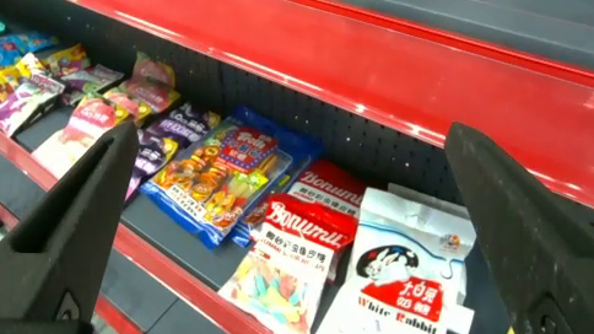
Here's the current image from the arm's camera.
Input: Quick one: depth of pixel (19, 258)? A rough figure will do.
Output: 7 cm
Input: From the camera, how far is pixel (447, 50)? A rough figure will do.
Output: 15 cm
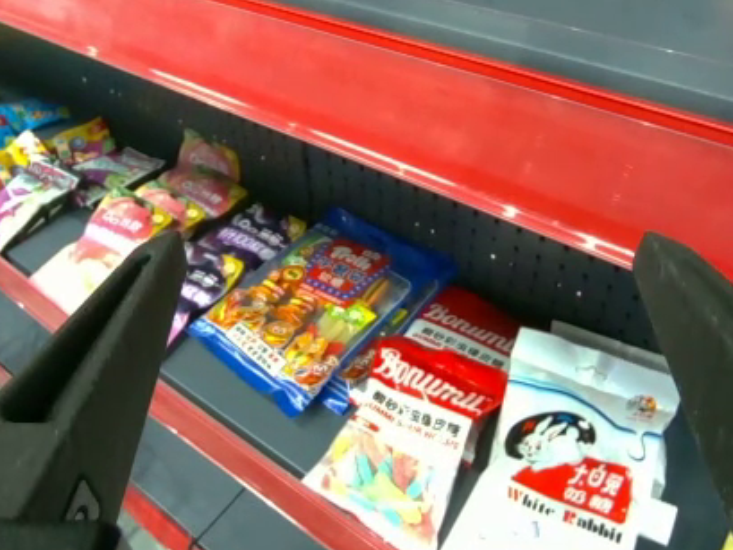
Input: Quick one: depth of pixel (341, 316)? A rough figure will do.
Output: 61 cm
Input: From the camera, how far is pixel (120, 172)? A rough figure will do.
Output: 84 cm
